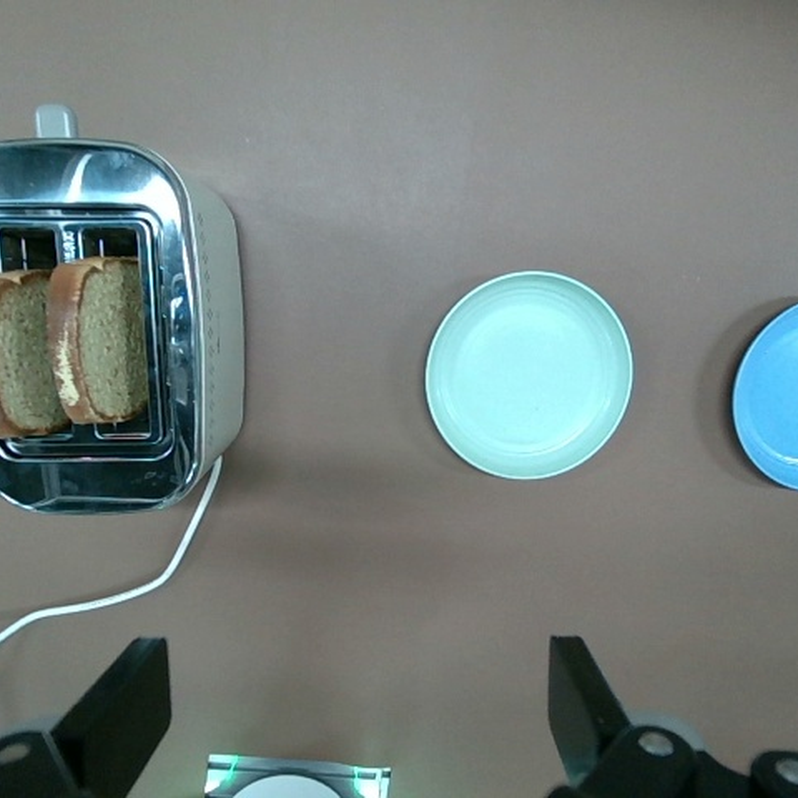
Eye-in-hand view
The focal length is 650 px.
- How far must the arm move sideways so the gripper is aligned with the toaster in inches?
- 8.2 inches to the left.
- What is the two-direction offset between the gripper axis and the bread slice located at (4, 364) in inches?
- 9.1 inches to the left / 2.7 inches up.
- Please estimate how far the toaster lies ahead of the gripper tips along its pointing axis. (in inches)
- 10.0 inches.
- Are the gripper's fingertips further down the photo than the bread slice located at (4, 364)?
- Yes.
